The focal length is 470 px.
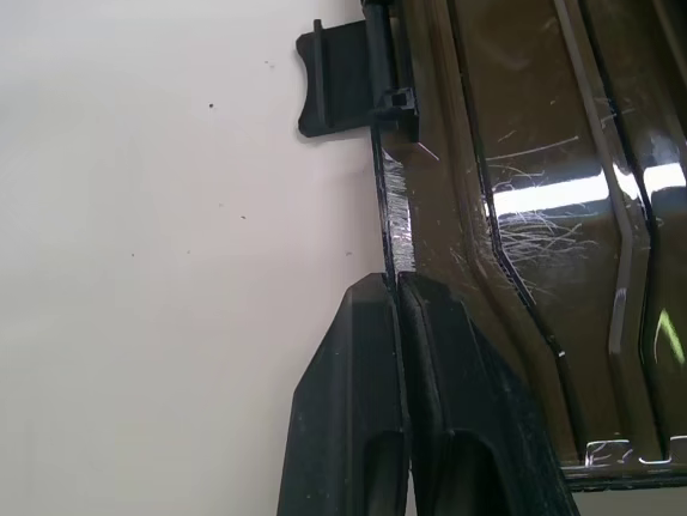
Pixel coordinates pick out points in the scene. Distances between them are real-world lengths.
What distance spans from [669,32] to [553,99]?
0.032 meters

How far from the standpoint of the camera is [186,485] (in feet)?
0.333

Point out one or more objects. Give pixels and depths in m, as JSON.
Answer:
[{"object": "black latch", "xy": [338, 78], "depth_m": 0.130}]

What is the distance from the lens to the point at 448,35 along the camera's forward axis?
0.123 m

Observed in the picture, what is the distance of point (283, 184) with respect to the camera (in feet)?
0.412

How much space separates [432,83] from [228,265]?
70 millimetres

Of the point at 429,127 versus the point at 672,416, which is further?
the point at 429,127

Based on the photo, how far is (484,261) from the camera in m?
0.104

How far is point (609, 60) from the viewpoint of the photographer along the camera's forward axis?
0.115 m

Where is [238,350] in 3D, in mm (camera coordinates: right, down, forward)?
(-25, 22, 111)

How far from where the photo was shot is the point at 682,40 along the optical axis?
11.2cm

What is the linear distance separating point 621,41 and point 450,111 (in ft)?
0.154

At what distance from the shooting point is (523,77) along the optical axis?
0.118 metres

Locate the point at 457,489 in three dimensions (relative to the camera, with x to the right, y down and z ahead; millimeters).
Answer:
(15, 30, 61)

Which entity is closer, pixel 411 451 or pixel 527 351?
pixel 411 451

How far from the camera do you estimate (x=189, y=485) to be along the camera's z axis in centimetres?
10.1

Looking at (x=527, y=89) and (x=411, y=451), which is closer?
(x=411, y=451)
